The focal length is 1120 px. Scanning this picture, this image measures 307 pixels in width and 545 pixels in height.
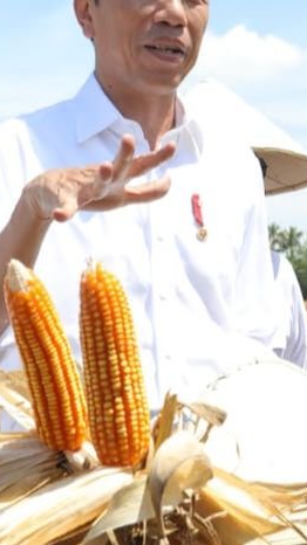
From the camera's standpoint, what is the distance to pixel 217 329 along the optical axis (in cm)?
192

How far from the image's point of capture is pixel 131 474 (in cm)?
130

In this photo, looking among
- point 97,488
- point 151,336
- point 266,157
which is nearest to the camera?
point 97,488

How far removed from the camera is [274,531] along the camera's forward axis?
1.29 metres

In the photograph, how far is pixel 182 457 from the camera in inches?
46.9

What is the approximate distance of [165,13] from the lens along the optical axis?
1.88 metres

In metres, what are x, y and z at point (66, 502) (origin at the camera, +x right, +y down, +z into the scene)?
(-0.10, 0.26, 1.28)

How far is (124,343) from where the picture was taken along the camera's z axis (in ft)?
4.23

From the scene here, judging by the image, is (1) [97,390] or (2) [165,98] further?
(2) [165,98]

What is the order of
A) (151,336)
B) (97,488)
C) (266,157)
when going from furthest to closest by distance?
(266,157)
(151,336)
(97,488)

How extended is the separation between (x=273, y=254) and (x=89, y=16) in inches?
46.7

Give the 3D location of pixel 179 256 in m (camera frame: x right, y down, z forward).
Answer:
(0.05, -0.03, 1.92)

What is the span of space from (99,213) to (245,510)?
760 mm

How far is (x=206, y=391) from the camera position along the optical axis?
1585 mm

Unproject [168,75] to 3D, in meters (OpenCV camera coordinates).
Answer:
(0.03, -0.34, 1.92)

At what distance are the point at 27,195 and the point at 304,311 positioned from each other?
1.47m

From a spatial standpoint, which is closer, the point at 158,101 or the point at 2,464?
the point at 2,464

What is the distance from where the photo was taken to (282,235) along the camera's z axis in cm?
6638

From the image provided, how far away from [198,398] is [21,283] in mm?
372

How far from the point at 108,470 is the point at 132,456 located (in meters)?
0.03

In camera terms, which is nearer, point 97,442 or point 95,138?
point 97,442

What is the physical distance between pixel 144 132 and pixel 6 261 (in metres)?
0.52

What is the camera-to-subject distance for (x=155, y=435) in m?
1.33
